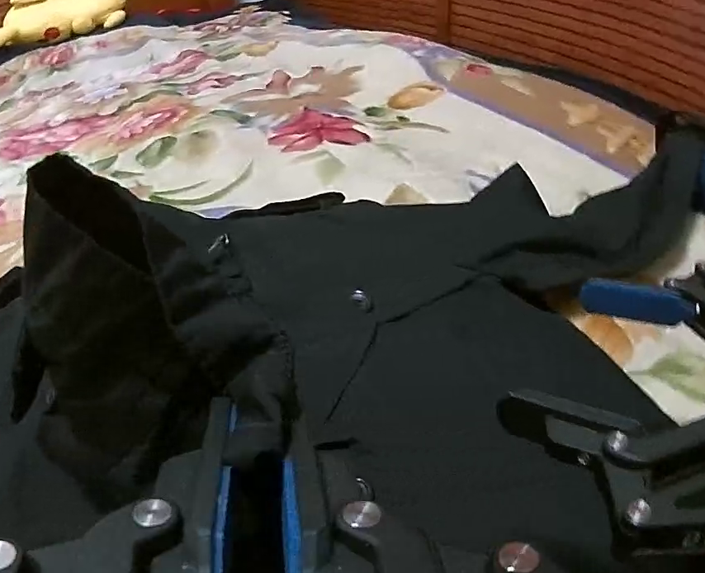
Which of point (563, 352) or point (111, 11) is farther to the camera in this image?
point (111, 11)

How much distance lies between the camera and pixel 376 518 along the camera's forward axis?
0.078m

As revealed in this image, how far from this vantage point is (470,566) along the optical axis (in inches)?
2.81

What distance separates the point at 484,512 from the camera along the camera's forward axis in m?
0.238

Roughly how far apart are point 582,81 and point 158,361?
824mm

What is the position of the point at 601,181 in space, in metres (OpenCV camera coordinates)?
(0.297, -0.120, 0.537)

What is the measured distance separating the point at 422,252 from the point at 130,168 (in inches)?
15.78

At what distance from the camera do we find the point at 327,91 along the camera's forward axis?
2.558ft

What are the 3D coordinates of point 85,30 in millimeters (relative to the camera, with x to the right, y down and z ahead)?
(-754, -766, 1202)

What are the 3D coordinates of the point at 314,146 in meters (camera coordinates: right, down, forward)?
(-0.044, -0.172, 0.610)

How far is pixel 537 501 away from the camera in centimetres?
23.8

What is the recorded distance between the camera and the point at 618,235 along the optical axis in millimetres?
403

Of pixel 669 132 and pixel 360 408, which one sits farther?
pixel 669 132

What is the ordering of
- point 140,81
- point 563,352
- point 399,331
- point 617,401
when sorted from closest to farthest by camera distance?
point 617,401, point 563,352, point 399,331, point 140,81

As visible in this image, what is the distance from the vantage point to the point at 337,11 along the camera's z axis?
4.394 feet

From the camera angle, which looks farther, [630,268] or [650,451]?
[630,268]

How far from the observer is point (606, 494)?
0.127 meters

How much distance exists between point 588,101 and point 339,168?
39.3cm

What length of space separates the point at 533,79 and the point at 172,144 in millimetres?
545

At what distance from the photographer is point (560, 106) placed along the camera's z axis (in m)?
0.638

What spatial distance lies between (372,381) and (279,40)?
962 mm

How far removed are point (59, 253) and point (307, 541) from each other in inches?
4.46

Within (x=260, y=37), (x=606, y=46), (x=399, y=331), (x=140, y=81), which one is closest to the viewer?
(x=399, y=331)
